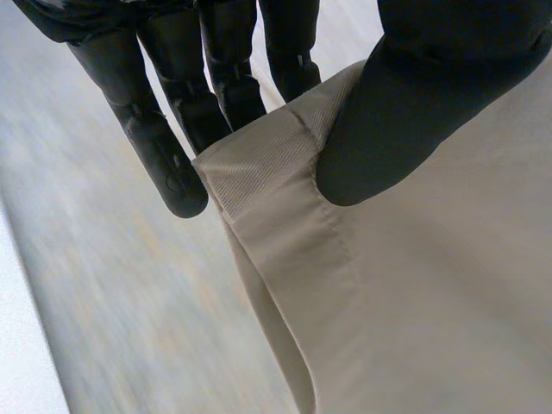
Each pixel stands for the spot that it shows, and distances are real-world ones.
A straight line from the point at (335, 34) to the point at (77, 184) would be 59.8 cm long.
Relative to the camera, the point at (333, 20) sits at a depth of 69.0 cm.
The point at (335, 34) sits 68.3 cm from the camera.
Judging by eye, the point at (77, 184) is 66.4 cm from the camera.
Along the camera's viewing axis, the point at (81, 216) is 64.0 cm out.
